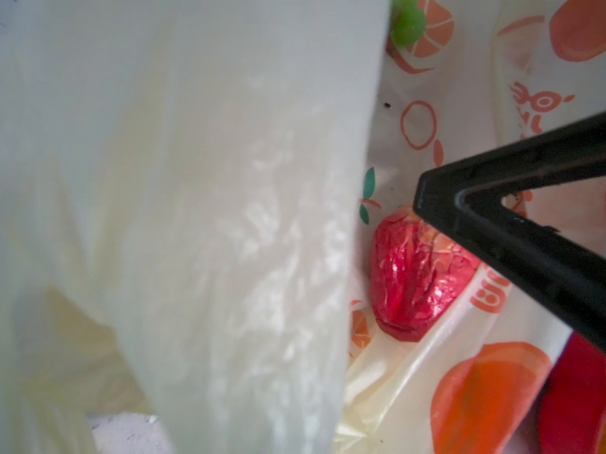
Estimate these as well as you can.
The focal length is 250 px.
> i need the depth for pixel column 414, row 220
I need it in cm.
12.9 centimeters
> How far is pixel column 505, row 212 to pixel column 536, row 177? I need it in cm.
1.0 centimeters
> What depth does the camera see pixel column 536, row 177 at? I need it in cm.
7.3 centimeters
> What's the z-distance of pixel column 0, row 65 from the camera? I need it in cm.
9.5 centimeters
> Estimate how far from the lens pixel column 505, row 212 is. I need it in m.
0.077 meters
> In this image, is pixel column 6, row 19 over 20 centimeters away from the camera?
No
